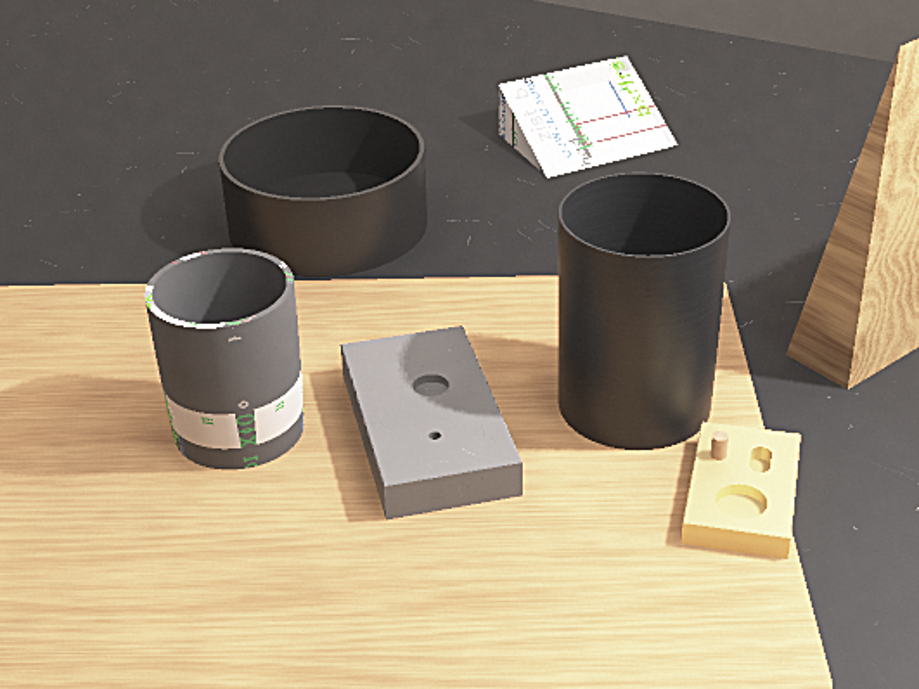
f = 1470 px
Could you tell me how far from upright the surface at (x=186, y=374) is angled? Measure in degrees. 1 deg
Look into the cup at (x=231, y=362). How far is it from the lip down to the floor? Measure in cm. 7.3 cm
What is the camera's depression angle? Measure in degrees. 35 deg
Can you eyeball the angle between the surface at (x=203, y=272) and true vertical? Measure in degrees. 0 deg
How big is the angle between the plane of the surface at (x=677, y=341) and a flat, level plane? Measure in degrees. 89 deg
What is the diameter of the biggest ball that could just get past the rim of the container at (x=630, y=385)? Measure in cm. 7.1 cm
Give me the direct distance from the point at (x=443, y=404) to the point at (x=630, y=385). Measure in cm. 8.5 cm
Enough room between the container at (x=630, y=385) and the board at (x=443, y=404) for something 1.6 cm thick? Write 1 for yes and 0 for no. 1
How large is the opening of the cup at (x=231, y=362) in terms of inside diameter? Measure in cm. 5.8 cm
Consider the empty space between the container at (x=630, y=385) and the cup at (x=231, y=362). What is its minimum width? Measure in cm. 11.6 cm
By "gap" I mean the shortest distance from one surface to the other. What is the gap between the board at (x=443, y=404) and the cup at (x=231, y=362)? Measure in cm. 2.3 cm
